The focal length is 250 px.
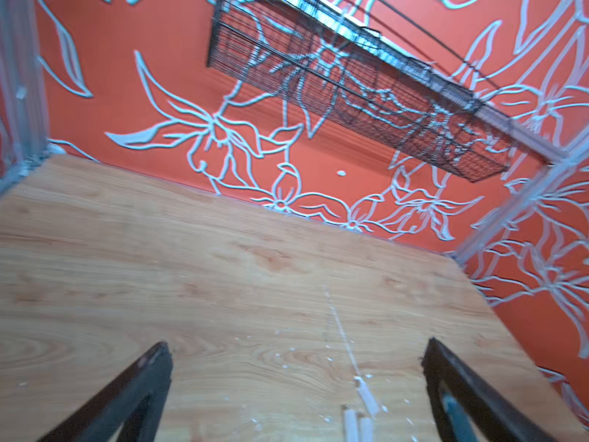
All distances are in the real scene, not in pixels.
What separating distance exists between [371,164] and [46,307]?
0.64 meters

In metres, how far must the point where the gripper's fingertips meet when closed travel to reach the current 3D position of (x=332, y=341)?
0.37

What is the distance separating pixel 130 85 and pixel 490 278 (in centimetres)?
109.0

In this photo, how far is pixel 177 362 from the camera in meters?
0.32

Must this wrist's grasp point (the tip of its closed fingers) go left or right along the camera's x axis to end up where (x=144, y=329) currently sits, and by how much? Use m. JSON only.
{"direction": "left", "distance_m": 0.193}

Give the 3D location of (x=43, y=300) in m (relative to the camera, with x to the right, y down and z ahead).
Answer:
(-0.304, 0.090, 0.303)

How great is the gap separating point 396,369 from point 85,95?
0.72 meters

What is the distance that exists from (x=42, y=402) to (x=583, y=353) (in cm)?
102.0

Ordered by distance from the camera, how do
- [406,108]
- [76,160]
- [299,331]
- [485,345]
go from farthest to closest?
[485,345]
[406,108]
[76,160]
[299,331]

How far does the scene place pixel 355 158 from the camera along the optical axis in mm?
616

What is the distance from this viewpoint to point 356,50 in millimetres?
457

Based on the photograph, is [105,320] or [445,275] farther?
[445,275]

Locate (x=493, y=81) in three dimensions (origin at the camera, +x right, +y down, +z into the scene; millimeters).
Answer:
(433, -284, 530)

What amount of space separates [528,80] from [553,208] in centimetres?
37.4

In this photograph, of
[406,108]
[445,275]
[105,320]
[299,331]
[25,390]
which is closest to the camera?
[25,390]

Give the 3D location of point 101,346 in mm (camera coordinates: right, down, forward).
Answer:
(-226, 137, 295)

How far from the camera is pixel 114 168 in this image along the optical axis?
1.648 feet

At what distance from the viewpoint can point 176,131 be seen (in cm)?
50.9

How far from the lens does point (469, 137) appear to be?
617mm

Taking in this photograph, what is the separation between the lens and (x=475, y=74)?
51.5 centimetres

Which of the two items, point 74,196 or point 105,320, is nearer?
point 105,320

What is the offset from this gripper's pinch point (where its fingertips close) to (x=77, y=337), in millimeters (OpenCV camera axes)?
(-251, 78, 196)

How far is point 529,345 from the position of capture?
703mm

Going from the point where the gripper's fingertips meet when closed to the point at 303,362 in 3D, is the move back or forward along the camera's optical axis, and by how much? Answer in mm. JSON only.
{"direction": "forward", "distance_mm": 287}

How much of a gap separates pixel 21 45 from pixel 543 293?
1.24m

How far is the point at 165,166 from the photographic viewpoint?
1.802ft

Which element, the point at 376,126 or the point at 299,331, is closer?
the point at 299,331
